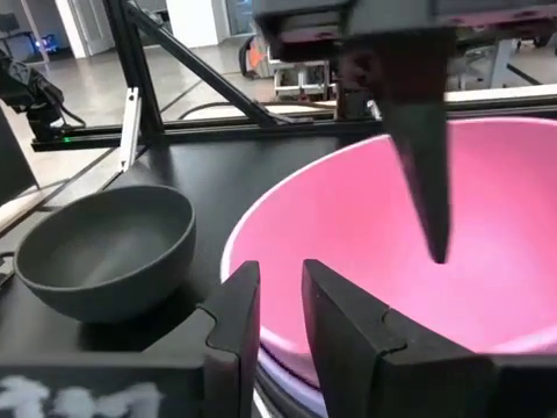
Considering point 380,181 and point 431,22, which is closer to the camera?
point 431,22

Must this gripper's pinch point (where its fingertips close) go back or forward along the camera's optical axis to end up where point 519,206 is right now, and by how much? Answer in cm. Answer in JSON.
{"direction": "forward", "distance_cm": 6.4}

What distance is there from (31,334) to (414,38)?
1.181 feet

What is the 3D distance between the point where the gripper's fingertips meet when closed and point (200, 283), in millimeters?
257

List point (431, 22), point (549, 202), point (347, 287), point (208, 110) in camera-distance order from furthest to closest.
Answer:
point (208, 110) > point (549, 202) > point (431, 22) > point (347, 287)

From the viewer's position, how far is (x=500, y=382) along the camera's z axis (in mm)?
37

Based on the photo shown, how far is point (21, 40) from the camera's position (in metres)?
4.175

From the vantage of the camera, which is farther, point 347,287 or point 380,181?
point 380,181

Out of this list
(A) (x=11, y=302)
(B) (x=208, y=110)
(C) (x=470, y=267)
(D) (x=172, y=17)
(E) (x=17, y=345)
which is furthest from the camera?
(D) (x=172, y=17)

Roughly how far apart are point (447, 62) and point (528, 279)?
110mm

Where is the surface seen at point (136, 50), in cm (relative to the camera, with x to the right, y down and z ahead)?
(-23.3, -26.0, 59.5)

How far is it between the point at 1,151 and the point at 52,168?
0.398 metres

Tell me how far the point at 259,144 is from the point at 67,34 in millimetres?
5208

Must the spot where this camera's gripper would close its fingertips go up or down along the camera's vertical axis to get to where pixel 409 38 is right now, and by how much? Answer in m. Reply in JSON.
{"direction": "up", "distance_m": 0.069}

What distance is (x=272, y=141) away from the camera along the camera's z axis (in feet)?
2.048

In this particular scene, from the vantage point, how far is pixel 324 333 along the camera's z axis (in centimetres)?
8.6

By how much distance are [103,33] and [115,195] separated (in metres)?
5.498

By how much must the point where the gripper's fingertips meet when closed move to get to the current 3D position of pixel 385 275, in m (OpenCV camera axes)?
(0.057, 0.017, 0.098)

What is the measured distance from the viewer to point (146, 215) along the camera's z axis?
365 millimetres

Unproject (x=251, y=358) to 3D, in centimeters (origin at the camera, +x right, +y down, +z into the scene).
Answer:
(-0.6, 3.0, 7.5)

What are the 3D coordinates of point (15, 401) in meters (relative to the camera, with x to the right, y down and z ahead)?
(-0.026, 0.019, 0.034)

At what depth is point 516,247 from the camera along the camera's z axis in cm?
17.8

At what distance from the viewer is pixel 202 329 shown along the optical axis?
0.211 feet

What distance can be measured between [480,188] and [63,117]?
0.775m

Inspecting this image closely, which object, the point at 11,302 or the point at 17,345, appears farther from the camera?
the point at 11,302

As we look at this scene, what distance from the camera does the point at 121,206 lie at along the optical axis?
364 mm

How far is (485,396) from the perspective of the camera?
0.127 feet
